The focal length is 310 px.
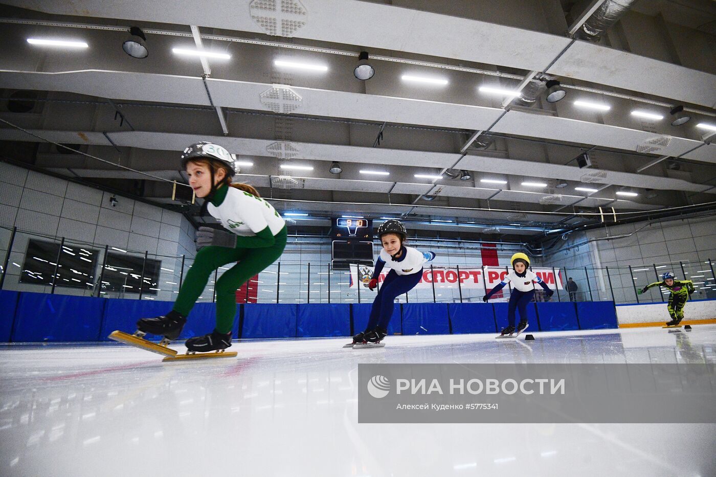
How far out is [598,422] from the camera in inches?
20.1

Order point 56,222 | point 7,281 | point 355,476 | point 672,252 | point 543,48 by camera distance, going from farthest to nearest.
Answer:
point 672,252
point 56,222
point 7,281
point 543,48
point 355,476

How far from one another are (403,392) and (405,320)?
10.8 meters

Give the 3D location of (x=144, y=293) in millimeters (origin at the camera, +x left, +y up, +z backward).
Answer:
(6851, -1760, -10062)

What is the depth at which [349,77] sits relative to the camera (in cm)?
756

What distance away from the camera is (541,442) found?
1.45 feet

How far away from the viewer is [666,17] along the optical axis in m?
7.55

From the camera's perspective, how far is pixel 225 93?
732 cm

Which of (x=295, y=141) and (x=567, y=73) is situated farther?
(x=295, y=141)

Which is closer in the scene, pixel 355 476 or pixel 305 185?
pixel 355 476

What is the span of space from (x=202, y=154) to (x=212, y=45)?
235 inches

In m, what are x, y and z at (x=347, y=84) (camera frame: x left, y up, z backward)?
(0.25, 3.71, -7.51)

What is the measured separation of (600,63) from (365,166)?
7279mm

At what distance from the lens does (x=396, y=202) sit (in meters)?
14.9

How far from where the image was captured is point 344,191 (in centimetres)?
1458

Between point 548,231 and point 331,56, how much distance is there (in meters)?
17.5

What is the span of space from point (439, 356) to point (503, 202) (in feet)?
53.0

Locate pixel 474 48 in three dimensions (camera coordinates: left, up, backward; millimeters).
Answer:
(-2386, 3884, -6387)

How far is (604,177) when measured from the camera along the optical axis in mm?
12188

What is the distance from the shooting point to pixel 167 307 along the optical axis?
888cm

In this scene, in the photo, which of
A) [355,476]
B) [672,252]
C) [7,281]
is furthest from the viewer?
[672,252]

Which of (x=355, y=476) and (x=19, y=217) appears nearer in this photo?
(x=355, y=476)

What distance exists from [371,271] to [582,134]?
28.2ft
